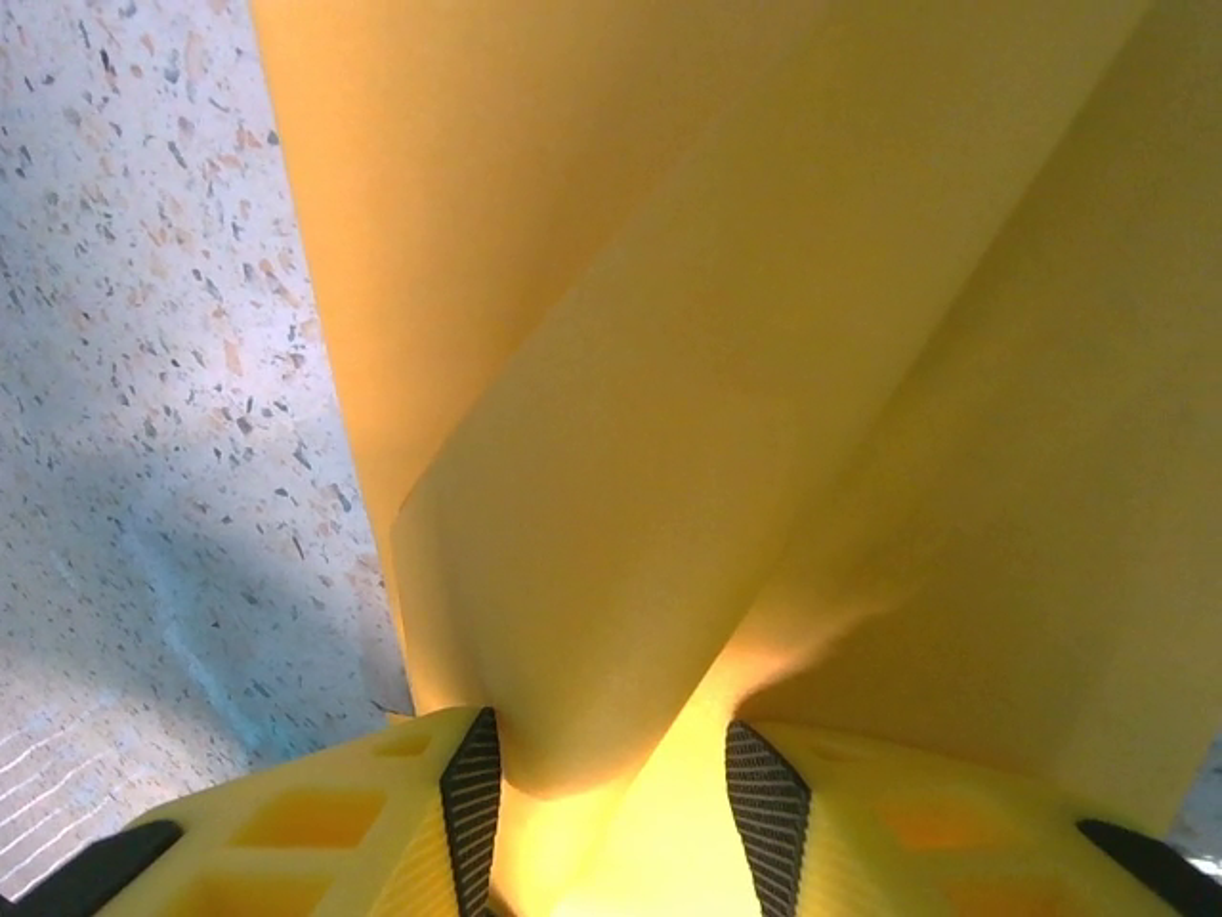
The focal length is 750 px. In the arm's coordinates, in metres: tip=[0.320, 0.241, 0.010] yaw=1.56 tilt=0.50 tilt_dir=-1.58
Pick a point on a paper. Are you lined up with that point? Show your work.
Paper: at (726, 344)
Going straight down, the gripper lands at: (625, 743)
Error right in the picture: about 0.009 m
Error up in the picture: about 0.052 m
Picture right, in the arm's axes = (cos(yaw), sin(yaw)) = (cos(1.56), sin(1.56)) = (0.011, 1.000)
Picture up, in the arm's axes = (-sin(yaw), cos(yaw)) = (-1.000, 0.011)
Move = error right * picture right + error up * picture up = 0.009 * (0.011, 1.000) + 0.052 * (-1.000, 0.011) = (-0.052, 0.010) m
Goal = tip + move = (0.320, 0.241) + (-0.052, 0.010) = (0.268, 0.251) m
Distance to move = sqrt((-0.052)^2 + 0.010^2) = 0.053 m
Lined up (within 0.02 m)? 0.053 >= 0.02, so no
